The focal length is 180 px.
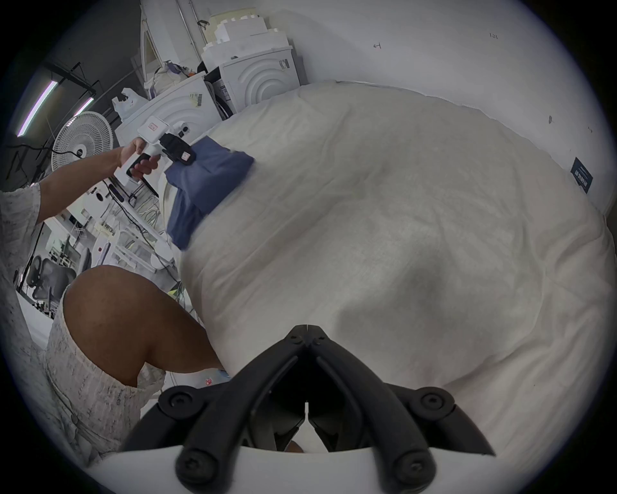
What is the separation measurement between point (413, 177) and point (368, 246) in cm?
13.7

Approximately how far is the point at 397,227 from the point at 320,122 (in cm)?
36.2

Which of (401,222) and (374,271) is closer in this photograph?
(374,271)

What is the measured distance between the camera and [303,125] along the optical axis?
15.77 inches

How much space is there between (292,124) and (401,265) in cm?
45.7

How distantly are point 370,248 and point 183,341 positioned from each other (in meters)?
0.373

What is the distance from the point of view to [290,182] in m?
0.272

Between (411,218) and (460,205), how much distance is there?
0.266ft

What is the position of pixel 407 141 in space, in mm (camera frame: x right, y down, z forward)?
(188, -201, 275)

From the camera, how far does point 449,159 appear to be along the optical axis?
0.229m

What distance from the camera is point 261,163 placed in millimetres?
331

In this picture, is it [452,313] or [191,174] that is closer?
[452,313]

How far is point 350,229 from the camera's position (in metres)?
0.201

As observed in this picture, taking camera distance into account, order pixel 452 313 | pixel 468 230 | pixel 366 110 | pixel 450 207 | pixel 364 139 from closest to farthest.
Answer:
pixel 452 313
pixel 468 230
pixel 450 207
pixel 364 139
pixel 366 110

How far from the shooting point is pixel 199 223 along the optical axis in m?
0.277

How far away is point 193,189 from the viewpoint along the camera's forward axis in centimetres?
27.4

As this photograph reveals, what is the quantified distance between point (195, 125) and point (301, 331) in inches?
44.86

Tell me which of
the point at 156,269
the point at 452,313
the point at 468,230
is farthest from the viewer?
the point at 156,269

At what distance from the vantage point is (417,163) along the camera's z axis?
0.237 meters

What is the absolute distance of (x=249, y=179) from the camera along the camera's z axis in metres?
0.308

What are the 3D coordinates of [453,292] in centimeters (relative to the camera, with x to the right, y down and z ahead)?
(14.0, 4.4, 13.6)

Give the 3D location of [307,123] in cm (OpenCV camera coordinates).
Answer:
(-0.4, -31.9, 40.3)

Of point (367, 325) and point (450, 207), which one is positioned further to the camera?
point (450, 207)
